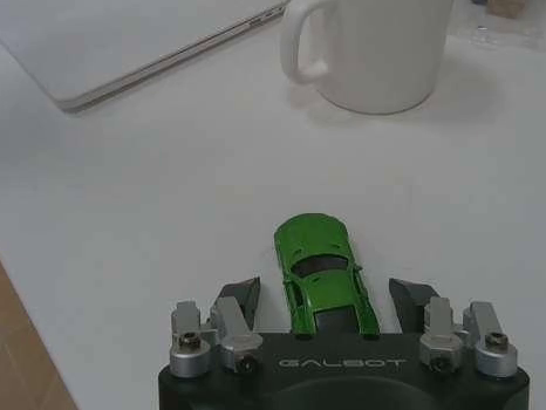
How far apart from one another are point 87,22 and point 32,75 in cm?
6.8

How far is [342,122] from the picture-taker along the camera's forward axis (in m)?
0.30

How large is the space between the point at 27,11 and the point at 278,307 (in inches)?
13.08

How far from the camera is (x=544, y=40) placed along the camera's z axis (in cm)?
35.4

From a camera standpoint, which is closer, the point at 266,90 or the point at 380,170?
the point at 380,170

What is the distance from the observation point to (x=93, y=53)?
0.34 metres

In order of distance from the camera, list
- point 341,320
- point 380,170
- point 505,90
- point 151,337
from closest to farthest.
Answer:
point 341,320 → point 151,337 → point 380,170 → point 505,90

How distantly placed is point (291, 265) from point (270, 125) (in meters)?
0.12

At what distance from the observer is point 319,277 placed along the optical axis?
207 mm

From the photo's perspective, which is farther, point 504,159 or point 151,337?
point 504,159

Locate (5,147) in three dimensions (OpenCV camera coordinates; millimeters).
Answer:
(-170, -37, 300)

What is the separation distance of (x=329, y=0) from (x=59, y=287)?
212 mm

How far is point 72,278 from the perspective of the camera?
0.787 ft

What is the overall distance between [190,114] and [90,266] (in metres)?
0.12

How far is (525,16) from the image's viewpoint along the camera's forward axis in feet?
1.19

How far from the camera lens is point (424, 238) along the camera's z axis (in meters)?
0.24

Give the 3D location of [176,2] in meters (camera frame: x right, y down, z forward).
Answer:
(-0.081, -0.170, 0.382)

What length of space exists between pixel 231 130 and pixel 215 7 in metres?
0.14

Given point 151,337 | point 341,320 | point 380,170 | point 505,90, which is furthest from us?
point 505,90

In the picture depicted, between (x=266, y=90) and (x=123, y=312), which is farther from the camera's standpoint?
(x=266, y=90)

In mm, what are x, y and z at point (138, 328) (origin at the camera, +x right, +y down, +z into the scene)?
(-63, 58, 222)

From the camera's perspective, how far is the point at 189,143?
0.969 feet

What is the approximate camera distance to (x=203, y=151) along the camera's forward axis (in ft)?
0.95
